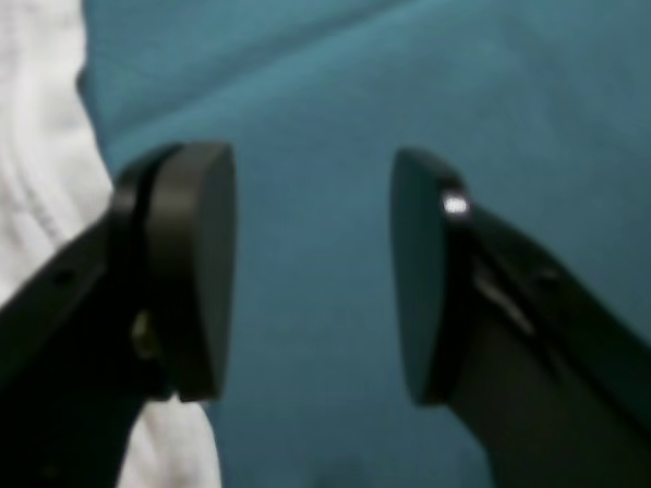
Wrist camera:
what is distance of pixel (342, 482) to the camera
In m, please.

about 0.173 m

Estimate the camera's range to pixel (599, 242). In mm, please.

about 185 mm

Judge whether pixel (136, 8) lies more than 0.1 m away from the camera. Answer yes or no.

yes

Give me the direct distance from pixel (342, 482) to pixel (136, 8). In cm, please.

about 17.5 cm

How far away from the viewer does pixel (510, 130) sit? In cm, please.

about 19.4 cm

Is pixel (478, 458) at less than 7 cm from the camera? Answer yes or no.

no

